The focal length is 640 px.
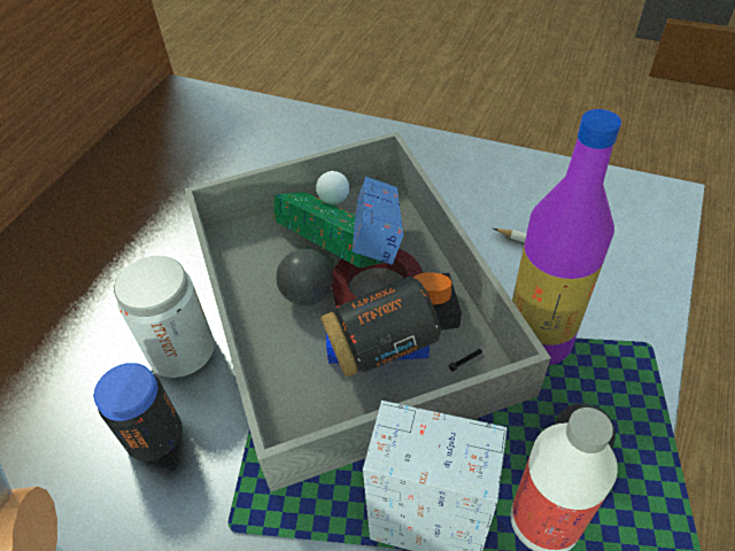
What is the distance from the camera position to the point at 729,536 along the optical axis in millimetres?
1370

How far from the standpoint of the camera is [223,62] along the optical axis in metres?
2.686

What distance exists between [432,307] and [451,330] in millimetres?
117

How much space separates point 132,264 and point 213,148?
38.4cm

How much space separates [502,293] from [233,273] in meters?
0.345

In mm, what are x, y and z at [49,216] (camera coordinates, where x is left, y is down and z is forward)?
(464, -87, 914)

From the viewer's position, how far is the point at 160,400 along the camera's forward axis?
2.014 feet

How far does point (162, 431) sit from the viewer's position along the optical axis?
0.633m

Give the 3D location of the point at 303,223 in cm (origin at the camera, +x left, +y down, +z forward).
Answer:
(8.0, -6.6, 79.9)

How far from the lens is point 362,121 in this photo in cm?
103.1

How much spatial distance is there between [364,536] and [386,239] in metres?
0.291

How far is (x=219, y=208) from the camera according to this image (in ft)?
2.813

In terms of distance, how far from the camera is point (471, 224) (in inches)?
34.21

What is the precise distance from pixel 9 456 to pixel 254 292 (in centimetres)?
32.4

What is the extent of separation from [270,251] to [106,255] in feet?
0.751

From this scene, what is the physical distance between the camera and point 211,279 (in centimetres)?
71.9

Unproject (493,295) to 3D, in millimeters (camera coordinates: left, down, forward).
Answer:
(-139, 22, 709)

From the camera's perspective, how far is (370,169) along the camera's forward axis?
2.968 ft
